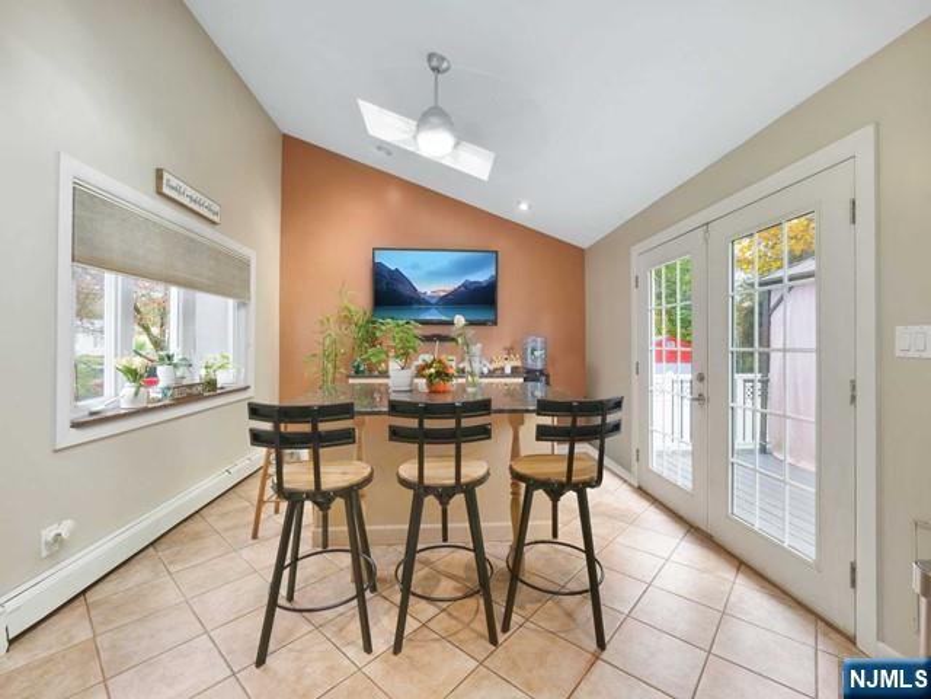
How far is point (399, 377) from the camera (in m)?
2.51
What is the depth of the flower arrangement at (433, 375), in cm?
228.5
